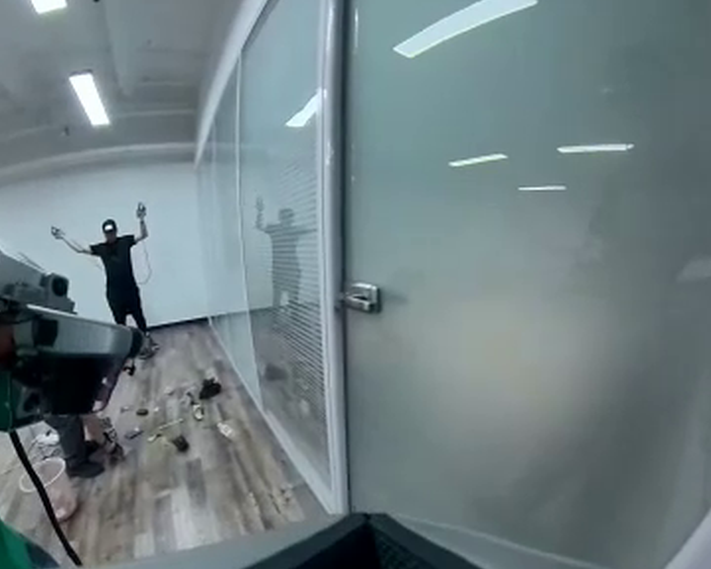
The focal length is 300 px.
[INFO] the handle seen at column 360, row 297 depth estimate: 77.0 centimeters.
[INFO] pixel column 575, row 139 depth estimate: 34.0 centimeters.
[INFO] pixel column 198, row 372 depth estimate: 276.8 centimeters.
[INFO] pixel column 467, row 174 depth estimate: 49.9 centimeters.
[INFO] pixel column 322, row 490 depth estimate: 115.3 centimeters.
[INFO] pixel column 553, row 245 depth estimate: 37.4 centimeters.
